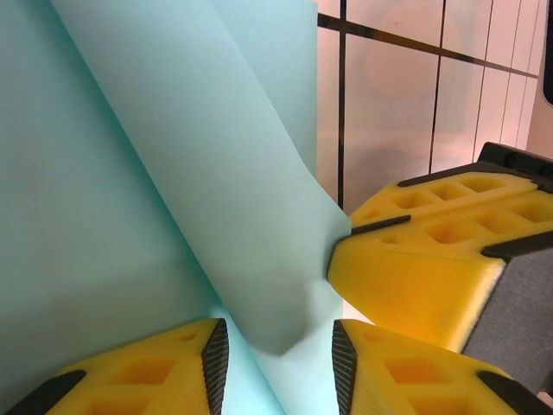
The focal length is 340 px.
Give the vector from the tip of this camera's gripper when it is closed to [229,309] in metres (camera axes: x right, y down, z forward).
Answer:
(-0.014, -0.006, 0.003)

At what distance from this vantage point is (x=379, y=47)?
0.456ft

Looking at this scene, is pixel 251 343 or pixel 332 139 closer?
pixel 251 343

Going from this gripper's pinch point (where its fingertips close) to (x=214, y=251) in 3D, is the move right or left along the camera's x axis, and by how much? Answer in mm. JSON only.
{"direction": "left", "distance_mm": 17}

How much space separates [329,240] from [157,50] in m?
0.064

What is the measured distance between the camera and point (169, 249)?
8.3 centimetres

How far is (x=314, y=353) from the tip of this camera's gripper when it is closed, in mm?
28

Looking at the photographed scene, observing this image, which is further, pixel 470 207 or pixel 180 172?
pixel 470 207

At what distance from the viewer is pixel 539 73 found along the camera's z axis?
0.456m

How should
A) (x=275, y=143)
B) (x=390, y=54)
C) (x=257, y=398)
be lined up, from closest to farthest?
(x=275, y=143) → (x=257, y=398) → (x=390, y=54)

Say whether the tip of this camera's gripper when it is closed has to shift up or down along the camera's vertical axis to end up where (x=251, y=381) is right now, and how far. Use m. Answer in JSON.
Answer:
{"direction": "down", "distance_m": 0.023}

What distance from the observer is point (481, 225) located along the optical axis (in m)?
0.093

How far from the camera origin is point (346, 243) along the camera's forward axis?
0.095m

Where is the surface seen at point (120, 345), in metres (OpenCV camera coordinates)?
(-0.035, 0.031, 0.077)

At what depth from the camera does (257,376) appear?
11.5 centimetres

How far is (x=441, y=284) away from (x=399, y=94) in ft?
0.358

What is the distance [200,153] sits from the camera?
3.01 inches

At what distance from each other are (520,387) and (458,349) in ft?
0.083

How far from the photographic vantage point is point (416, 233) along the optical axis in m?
0.090

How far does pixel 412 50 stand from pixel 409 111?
1.10 inches

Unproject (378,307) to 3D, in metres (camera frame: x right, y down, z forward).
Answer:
(0.028, 0.026, 0.091)

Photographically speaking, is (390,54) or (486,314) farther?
(390,54)

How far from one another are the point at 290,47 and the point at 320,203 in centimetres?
4.8

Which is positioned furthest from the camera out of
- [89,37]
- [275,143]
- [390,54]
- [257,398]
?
[390,54]

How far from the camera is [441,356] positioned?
6.8 cm

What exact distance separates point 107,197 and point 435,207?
0.282ft

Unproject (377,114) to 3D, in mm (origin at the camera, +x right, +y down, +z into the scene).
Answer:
(44, -41, 147)
